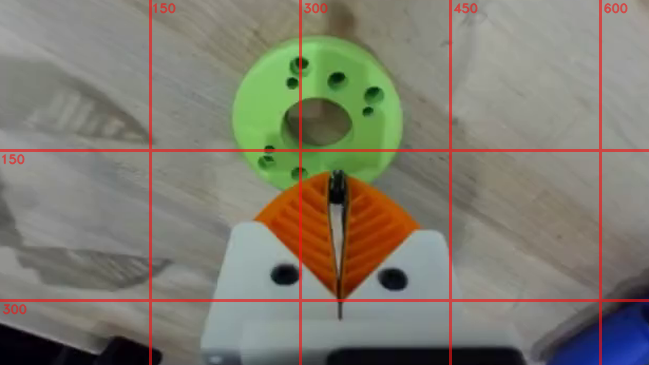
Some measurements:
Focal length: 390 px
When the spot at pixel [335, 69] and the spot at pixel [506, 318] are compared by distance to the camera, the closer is the spot at pixel [335, 69].
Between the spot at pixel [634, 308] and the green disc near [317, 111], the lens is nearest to the green disc near [317, 111].
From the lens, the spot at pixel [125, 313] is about 33 centimetres away.
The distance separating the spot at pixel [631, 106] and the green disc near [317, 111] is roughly 17 centimetres.
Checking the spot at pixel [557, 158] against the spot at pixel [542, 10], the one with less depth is the spot at pixel [542, 10].
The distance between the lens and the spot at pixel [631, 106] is 21 centimetres.
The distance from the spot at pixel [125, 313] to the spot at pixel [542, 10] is 36 centimetres.
